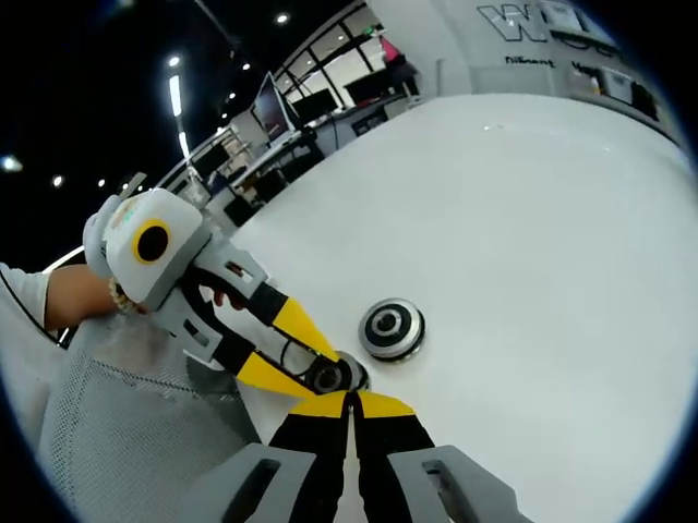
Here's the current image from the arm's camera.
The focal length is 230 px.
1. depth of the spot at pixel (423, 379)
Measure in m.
0.126 m, roughly.
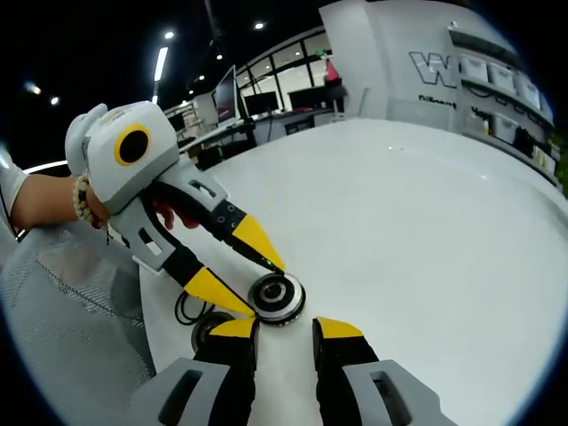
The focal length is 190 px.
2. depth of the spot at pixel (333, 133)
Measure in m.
0.624 m, roughly.
